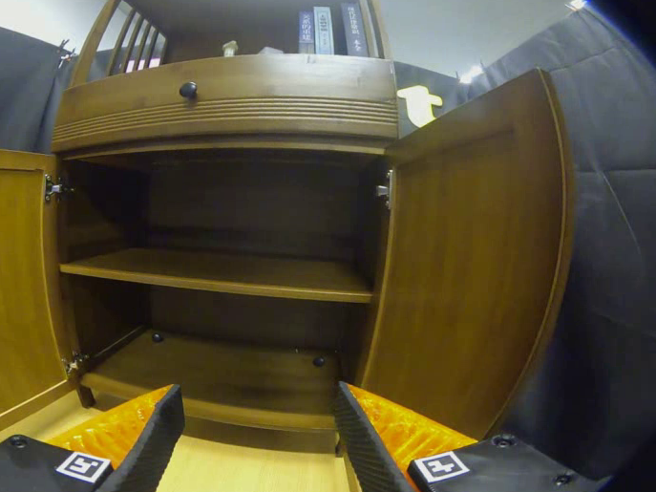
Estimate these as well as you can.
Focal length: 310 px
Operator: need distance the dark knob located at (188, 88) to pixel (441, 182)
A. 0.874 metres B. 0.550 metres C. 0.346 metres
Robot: C.
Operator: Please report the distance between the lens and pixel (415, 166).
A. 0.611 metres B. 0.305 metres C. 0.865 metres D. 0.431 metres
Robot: B.
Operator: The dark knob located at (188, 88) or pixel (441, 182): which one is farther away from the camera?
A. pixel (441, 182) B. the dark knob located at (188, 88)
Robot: B.
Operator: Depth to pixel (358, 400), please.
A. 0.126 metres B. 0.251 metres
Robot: A.
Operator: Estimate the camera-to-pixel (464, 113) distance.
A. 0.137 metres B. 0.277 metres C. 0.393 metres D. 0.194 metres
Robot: D.
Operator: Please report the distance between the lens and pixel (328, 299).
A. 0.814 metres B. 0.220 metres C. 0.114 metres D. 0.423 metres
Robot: D.
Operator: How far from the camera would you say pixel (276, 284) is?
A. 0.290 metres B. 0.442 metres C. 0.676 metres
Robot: B.
